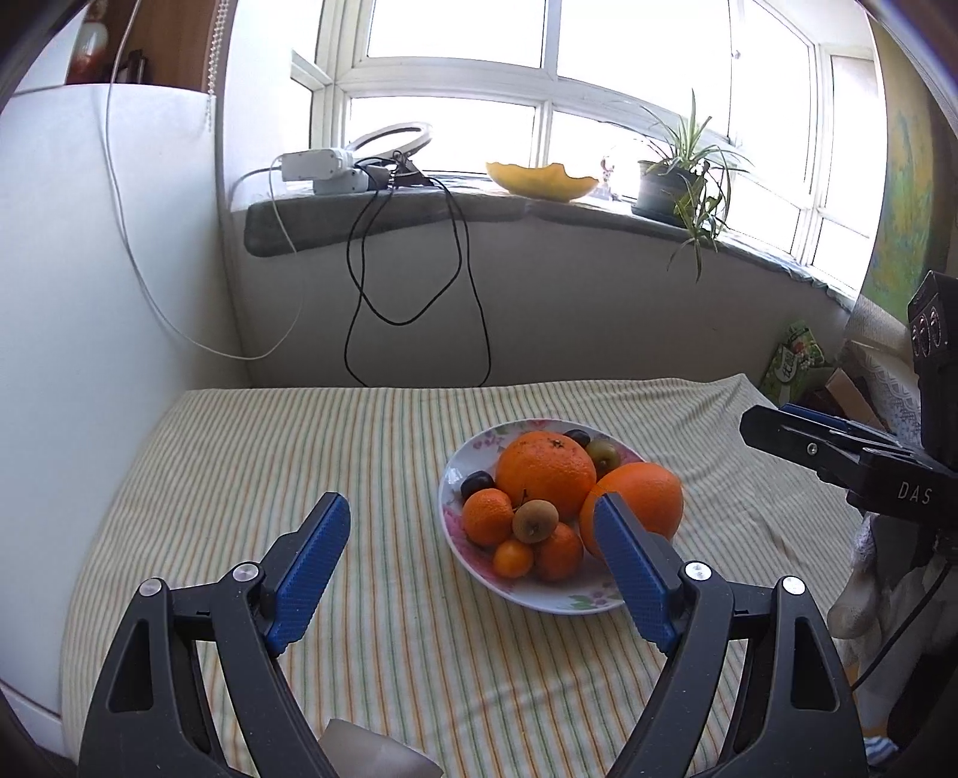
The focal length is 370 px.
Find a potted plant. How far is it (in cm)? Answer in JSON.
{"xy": [683, 174], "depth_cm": 44.3}
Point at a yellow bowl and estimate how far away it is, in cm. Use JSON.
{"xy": [542, 180], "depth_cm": 45.3}
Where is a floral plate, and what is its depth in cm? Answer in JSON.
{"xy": [539, 599], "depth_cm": 18.7}
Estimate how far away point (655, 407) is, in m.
0.40
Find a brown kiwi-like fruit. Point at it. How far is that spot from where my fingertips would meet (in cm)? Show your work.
Where the fingertips would meet: pixel (471, 491), depth ≈ 13.1 cm
Brown kiwi-like fruit: pixel (534, 521), depth ≈ 20.1 cm
Forward = object depth - fingertip depth = 20.1 - 13.1 = 7.0 cm
Right of the fingertips ≈ 3.7 cm
Down from the fingertips ≈ 3.8 cm
Total distance = √(forward² + right² + down²) = √(7.0² + 3.7² + 3.8²) = 8.8 cm
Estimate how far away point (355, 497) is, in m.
0.27
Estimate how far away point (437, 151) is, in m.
1.03
